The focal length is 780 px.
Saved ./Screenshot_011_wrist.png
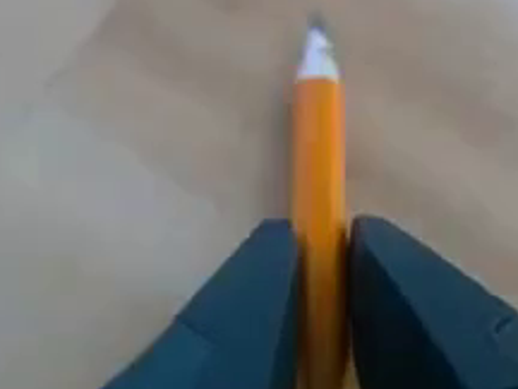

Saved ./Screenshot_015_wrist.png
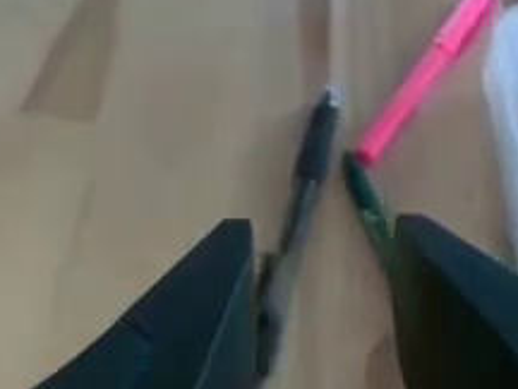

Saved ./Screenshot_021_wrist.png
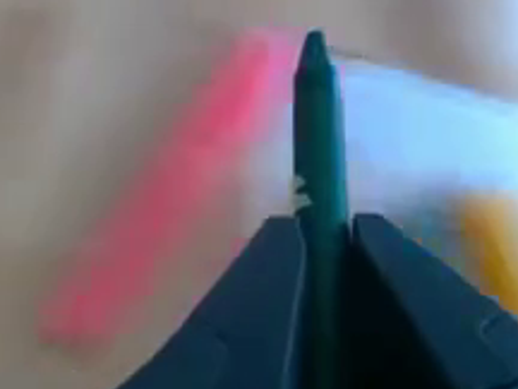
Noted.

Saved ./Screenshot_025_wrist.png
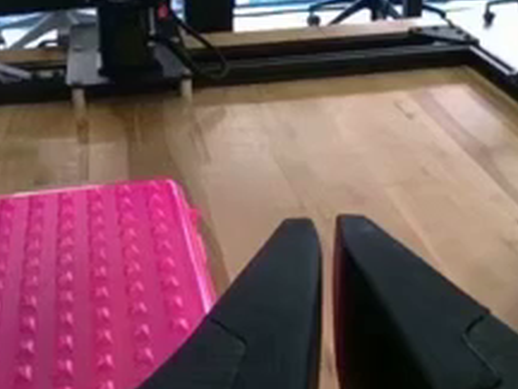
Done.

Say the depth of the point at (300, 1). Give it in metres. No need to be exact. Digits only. 3.45
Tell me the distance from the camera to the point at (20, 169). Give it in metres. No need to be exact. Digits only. 0.63
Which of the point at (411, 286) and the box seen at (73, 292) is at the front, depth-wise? point at (411, 286)
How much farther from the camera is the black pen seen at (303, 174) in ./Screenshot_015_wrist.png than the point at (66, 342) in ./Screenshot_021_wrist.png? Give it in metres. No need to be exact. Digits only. 0.12
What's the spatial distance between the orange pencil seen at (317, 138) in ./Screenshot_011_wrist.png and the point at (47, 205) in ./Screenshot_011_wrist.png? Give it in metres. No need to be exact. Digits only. 0.05
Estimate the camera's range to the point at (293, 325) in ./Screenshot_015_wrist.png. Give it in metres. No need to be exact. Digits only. 0.27
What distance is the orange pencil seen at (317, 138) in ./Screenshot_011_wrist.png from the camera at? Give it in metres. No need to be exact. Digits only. 0.13
